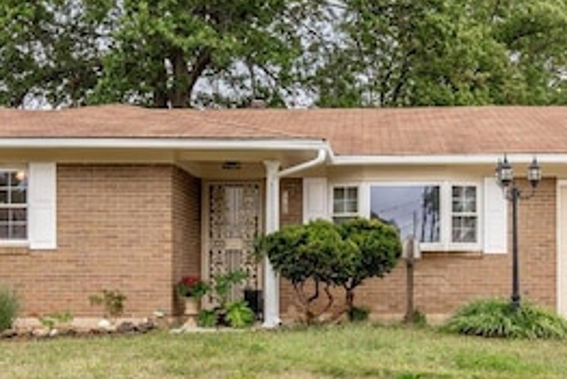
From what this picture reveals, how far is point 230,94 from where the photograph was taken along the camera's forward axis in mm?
22650

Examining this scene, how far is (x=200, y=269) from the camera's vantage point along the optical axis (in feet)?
42.4

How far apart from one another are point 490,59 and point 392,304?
1174cm

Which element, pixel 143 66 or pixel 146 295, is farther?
pixel 143 66

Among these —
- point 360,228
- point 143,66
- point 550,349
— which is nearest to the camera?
point 550,349

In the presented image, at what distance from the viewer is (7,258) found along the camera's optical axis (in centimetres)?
1147

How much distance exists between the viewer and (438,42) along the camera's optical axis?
20.5 m

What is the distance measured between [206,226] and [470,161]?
4.35 meters

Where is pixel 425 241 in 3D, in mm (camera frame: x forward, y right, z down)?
(12273, 2197, 811)

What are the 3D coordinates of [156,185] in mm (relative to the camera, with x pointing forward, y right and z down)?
(11379, -1763, -43)

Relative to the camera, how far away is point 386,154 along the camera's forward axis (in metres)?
12.2

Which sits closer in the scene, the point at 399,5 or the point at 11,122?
the point at 11,122

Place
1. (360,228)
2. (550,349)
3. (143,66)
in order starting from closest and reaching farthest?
(550,349), (360,228), (143,66)

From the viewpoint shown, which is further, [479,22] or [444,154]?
[479,22]

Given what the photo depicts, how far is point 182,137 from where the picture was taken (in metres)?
11.0

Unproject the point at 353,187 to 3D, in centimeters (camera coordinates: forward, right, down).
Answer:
(1264, 112, -2)

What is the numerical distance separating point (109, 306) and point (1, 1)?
1096 centimetres

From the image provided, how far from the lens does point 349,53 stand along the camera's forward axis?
873 inches

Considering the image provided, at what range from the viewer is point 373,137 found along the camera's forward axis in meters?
13.6

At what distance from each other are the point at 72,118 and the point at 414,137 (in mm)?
5524

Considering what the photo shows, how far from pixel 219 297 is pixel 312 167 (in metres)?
2.57

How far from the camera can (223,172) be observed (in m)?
12.8

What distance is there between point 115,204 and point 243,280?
2331 millimetres
